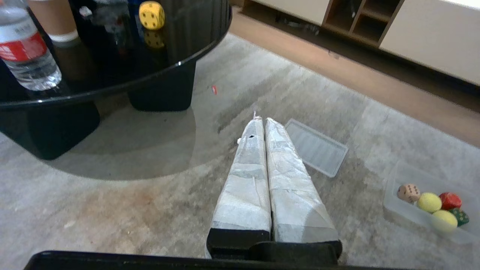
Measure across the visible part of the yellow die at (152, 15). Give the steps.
Physical size ≈ 6.0 cm
Endpoints: (139, 15), (164, 15)
Size in the image = 164 - 139 = 25 px
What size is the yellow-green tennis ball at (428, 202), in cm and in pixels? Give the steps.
Physical size ≈ 6.4 cm
Endpoints: (425, 210), (434, 194)
Size in the image = √((434 - 425)² + (210 - 194)²) = 18 px
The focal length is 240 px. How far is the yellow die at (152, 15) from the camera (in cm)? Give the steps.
Depth = focal length · physical size / size in the image = 240 · 6.0 / 25 = 57.6 cm
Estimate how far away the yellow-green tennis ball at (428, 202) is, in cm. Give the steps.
Depth = focal length · physical size / size in the image = 240 · 6.4 / 18 = 85.3 cm
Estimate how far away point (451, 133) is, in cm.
113.2
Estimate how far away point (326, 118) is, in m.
1.10
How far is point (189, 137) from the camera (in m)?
0.95
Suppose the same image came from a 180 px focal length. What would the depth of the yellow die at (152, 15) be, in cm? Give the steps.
Depth = focal length · physical size / size in the image = 180 · 6.0 / 25 = 43.2 cm
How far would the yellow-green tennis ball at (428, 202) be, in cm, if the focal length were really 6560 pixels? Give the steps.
Depth = focal length · physical size / size in the image = 6560 · 6.4 / 18 = 2332.4 cm
